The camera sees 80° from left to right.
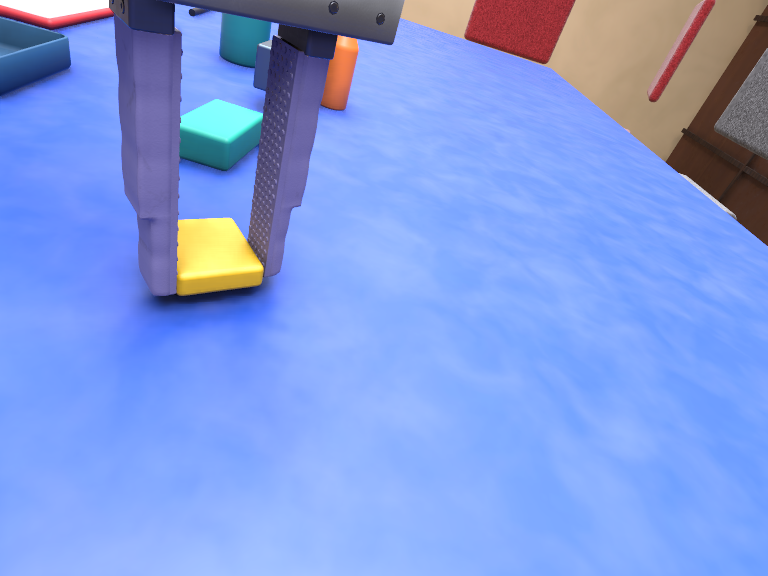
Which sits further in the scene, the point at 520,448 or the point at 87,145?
the point at 87,145

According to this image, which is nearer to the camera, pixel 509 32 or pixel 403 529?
pixel 403 529

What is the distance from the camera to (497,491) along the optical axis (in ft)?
0.661

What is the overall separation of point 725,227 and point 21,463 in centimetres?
81.3

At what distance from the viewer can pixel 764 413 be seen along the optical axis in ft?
1.009

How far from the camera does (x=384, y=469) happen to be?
19.5 centimetres

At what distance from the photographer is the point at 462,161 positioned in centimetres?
57.3

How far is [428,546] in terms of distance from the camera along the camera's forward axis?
6.84 inches

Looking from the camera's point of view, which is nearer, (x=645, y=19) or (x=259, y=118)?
(x=259, y=118)

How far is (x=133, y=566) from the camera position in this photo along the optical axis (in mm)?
143

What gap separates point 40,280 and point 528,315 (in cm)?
29.0

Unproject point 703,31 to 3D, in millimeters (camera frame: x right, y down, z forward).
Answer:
(2041, -1639, 2939)

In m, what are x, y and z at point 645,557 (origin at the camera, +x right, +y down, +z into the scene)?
(0.111, 0.114, 0.195)

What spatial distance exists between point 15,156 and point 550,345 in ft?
1.242

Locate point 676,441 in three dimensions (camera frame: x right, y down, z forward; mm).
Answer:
(166, 87, 261)

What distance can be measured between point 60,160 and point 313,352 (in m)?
0.239

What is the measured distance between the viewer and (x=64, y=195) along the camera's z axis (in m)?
0.289

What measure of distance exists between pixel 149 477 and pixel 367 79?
0.773m

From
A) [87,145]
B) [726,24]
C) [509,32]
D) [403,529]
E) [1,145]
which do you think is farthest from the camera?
[726,24]

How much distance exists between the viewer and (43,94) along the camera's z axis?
39.8 cm

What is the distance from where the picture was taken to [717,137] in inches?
112.20

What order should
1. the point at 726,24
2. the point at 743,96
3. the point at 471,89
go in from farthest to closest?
the point at 726,24 > the point at 743,96 > the point at 471,89

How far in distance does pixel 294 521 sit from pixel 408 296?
16.5 centimetres
